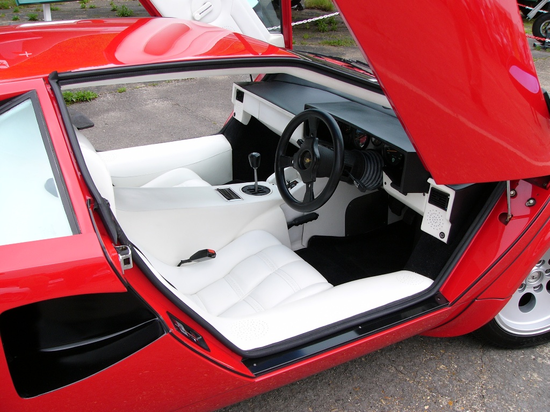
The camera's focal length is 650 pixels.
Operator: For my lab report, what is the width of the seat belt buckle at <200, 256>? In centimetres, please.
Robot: My estimate is 3.5 cm.
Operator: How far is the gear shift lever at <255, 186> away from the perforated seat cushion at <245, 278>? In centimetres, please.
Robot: About 44.2 cm.
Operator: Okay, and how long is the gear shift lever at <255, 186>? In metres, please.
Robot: That's around 0.167 m.
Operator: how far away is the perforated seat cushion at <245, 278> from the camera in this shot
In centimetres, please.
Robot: About 217.2 cm.
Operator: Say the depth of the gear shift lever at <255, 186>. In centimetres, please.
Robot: Looks like 248.2 cm.
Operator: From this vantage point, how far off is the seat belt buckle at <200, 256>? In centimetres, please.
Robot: 218.1 cm or so.
